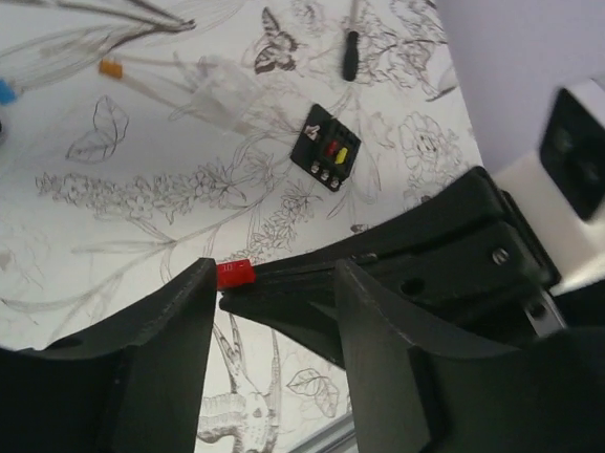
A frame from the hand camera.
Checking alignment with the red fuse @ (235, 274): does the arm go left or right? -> left
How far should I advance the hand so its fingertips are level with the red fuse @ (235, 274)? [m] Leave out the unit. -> 0.009
